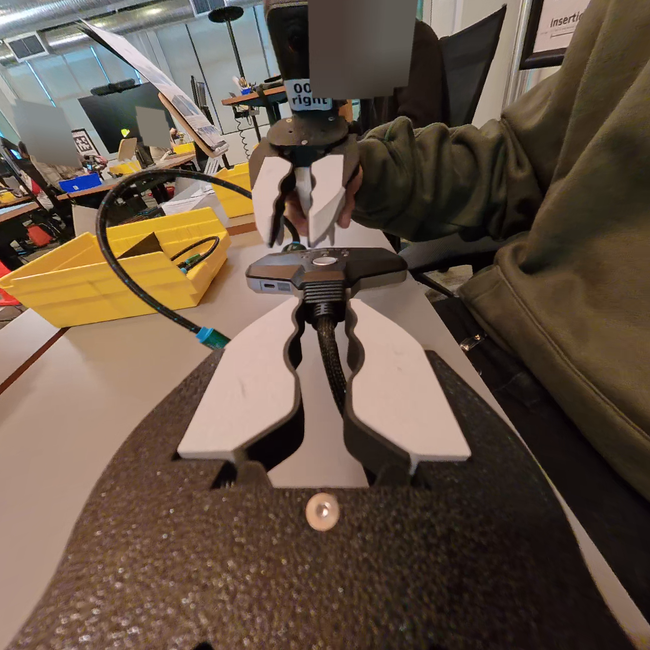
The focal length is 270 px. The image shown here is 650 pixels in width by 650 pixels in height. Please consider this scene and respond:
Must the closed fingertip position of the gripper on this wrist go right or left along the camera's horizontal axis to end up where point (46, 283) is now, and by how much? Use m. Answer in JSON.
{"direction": "left", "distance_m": 0.418}

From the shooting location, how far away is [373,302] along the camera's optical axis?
1.210 ft

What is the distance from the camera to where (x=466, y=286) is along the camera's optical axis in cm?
33.5

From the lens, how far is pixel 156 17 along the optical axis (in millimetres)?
4748

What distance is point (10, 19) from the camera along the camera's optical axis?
3.981 m

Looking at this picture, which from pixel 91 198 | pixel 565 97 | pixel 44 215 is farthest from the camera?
pixel 44 215

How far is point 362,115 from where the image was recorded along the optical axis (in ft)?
4.144

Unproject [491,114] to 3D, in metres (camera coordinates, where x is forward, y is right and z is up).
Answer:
(3.066, 1.867, 2.365)

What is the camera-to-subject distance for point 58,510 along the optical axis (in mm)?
227

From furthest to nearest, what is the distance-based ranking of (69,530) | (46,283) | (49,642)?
(46,283) > (69,530) > (49,642)

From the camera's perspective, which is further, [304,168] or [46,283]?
[46,283]

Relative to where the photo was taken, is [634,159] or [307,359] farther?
[307,359]

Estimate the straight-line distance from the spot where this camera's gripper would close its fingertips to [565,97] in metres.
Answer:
0.321

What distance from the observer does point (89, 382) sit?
1.148 ft

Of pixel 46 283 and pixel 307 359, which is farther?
pixel 46 283

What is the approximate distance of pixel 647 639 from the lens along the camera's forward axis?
0.413 feet

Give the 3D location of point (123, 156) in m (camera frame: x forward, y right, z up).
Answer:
(2.933, -2.164, 1.815)

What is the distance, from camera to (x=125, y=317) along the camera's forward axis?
463 mm

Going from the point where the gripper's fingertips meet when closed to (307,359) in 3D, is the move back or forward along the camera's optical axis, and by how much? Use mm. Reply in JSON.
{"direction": "forward", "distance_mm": 166}

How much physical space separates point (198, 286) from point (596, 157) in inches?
18.56

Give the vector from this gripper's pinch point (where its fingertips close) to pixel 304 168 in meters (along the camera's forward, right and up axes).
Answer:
(0.112, -0.019, 0.136)

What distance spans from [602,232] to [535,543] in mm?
274

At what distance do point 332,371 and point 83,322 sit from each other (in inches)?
21.51

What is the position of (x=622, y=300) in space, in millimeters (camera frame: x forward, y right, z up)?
(196, 214, 18)

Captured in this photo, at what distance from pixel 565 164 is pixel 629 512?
0.279m

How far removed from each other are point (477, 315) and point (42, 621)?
0.361 metres

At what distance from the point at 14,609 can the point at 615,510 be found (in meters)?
0.406
